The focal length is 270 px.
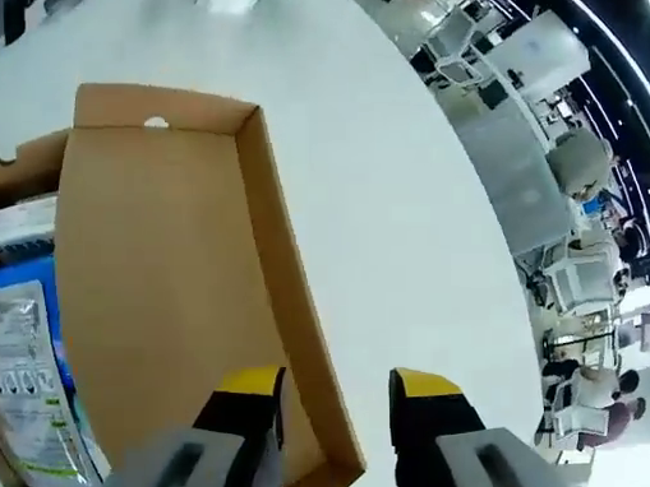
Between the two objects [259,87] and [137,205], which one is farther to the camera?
[259,87]

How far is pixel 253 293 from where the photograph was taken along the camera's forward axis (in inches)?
7.51

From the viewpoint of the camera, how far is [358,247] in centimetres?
30.8

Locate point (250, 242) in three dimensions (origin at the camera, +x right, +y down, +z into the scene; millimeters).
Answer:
(-57, -1, 202)

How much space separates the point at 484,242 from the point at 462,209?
84mm

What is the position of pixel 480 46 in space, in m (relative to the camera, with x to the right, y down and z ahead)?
(2.541, -3.277, 2.986)

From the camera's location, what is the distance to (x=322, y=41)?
0.46 m

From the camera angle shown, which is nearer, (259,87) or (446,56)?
(259,87)

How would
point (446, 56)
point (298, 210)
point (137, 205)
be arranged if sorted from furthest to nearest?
point (446, 56)
point (298, 210)
point (137, 205)

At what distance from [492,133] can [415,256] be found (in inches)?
26.43

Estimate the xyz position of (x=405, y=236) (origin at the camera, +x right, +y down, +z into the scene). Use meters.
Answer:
(0.108, -0.010, 0.354)

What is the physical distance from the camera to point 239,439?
2.27 inches

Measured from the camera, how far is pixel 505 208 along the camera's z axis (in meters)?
0.69

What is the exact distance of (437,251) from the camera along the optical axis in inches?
14.91

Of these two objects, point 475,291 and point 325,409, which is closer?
point 325,409

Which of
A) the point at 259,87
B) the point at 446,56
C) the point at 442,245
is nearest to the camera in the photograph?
the point at 259,87

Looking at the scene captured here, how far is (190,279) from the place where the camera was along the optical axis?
6.39 inches

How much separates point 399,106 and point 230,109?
40.5 centimetres

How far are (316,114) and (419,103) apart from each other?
332 mm

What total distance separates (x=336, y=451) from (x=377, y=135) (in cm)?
42.0

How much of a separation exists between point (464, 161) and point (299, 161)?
43.7 centimetres

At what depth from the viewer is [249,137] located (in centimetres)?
20.5

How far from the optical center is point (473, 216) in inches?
18.86
